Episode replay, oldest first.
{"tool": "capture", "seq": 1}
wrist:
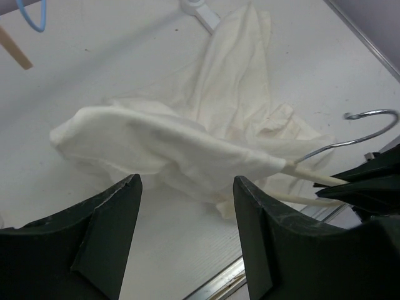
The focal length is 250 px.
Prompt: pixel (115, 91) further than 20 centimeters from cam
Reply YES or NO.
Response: YES

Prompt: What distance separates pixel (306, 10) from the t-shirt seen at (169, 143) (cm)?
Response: approx. 64.8 centimeters

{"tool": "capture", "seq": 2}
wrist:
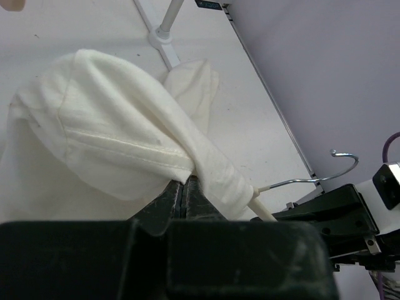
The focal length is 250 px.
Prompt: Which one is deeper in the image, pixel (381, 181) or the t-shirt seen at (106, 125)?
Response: pixel (381, 181)

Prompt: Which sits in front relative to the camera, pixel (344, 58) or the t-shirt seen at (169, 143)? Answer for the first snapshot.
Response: the t-shirt seen at (169, 143)

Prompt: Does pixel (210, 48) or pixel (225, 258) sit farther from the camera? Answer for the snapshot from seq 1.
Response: pixel (210, 48)

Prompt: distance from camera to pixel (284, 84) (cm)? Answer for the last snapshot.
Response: approx. 80.9 centimeters

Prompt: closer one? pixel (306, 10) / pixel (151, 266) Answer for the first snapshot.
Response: pixel (151, 266)

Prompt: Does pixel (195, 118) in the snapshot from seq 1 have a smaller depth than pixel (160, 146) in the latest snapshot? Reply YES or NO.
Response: NO

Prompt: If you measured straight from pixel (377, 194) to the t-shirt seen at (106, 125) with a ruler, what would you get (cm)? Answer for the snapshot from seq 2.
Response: approx. 29.4 centimeters

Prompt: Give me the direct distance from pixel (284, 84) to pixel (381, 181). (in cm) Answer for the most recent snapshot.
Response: approx. 60.7 centimeters

